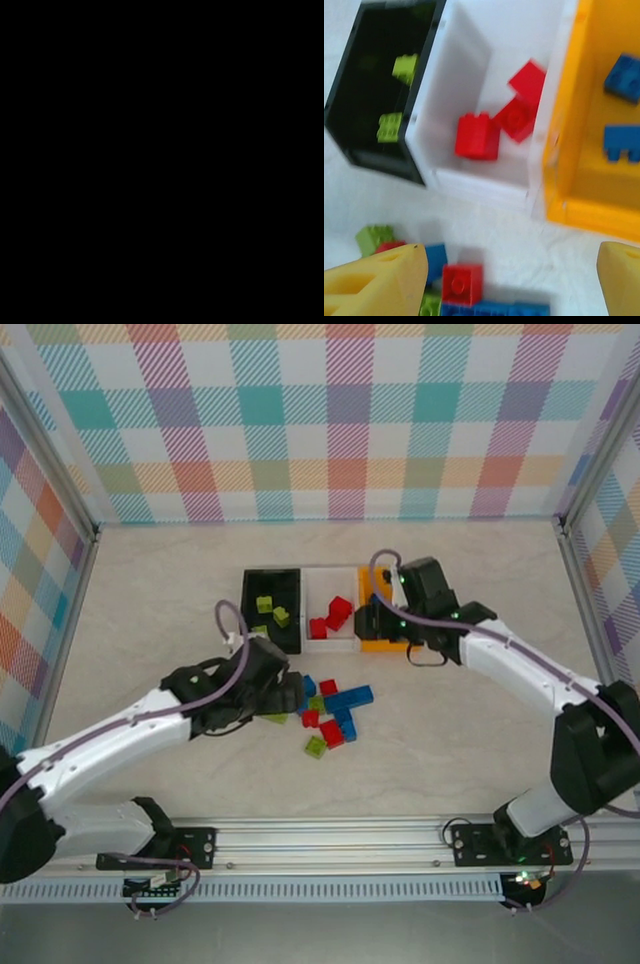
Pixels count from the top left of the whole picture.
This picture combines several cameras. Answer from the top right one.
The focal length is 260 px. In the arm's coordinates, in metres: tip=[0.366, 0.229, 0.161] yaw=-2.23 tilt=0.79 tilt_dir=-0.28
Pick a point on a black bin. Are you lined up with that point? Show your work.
Black bin: pixel (372, 158)
Where the gripper would land if it went straight down: (569, 239)
Error right in the image ~ -0.197 m
Error up in the image ~ 0.083 m
Image right, in the arm's axes = (cos(yaw), sin(yaw)) = (cos(-2.23), sin(-2.23)) = (-0.612, -0.790)
Image up, in the arm's axes = (-sin(yaw), cos(yaw)) = (0.790, -0.612)
Move = error right * image right + error up * image up = -0.197 * (-0.612, -0.790) + 0.083 * (0.790, -0.612) = (0.186, 0.105) m
Goal = tip + move = (0.366, 0.229) + (0.186, 0.105) = (0.552, 0.334) m
Distance to move = sqrt(0.186**2 + 0.105**2) = 0.214 m
Lined up (within 0.02 m)? 0.214 >= 0.02, so no
